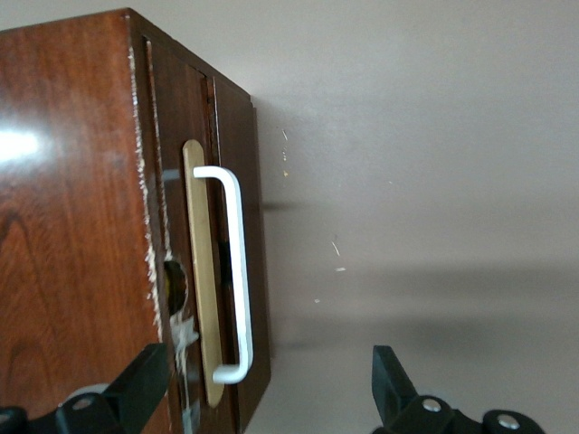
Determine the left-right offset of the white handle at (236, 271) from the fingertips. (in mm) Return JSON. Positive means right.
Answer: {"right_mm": -30}
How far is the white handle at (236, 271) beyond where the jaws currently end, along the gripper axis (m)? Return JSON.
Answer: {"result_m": 0.09}
